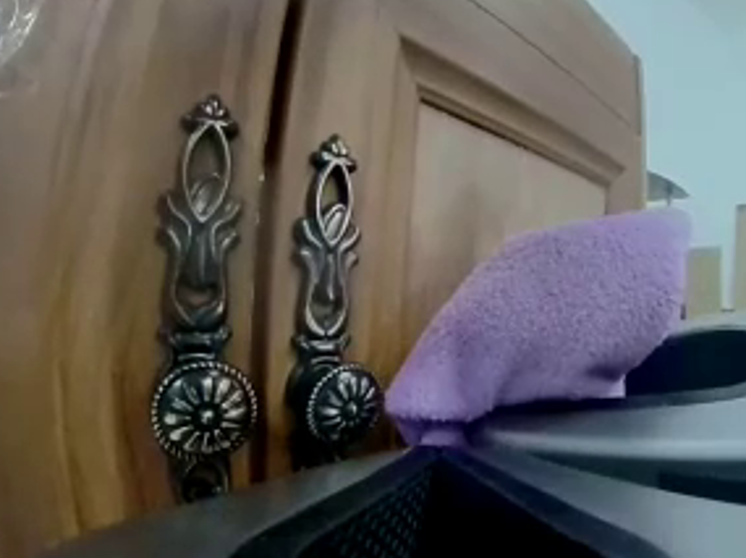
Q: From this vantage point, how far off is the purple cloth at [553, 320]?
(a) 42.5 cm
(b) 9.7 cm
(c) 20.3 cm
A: (b) 9.7 cm
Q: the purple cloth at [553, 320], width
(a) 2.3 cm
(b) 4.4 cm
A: (b) 4.4 cm
